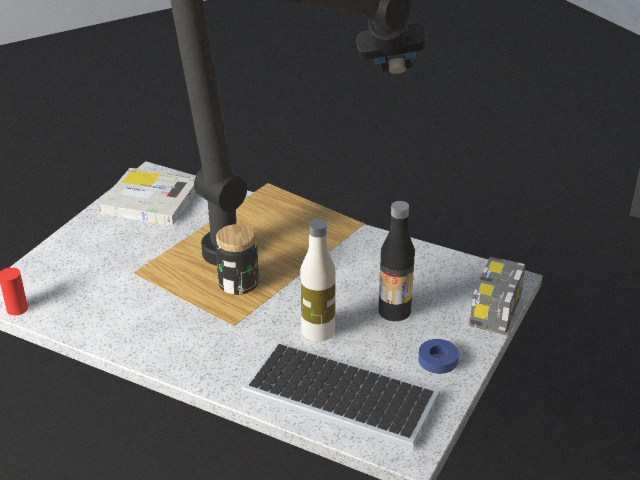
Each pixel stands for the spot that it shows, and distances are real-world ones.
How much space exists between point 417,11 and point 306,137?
1.290m

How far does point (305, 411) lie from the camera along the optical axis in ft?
5.177

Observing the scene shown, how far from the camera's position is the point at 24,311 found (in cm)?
179.3

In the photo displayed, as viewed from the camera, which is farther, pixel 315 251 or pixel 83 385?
pixel 83 385

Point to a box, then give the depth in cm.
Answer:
(149,196), 206.8 cm

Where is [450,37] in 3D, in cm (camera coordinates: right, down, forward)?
(57.8, -89.7, 433.9)

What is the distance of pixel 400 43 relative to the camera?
74.53 inches

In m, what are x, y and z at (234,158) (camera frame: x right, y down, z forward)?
(-0.305, -0.290, 3.492)

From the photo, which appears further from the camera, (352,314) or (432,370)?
(352,314)

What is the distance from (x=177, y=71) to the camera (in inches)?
160.07

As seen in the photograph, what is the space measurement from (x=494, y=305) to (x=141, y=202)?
781 millimetres

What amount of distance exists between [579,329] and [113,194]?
4.519ft

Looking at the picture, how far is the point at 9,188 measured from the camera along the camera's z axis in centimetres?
333.2

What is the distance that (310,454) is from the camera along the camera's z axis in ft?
7.739

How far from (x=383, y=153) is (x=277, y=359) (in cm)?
194.3

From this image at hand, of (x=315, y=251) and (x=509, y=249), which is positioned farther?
(x=509, y=249)

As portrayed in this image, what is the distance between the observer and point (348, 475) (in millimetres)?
2306

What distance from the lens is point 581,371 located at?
259.3 cm
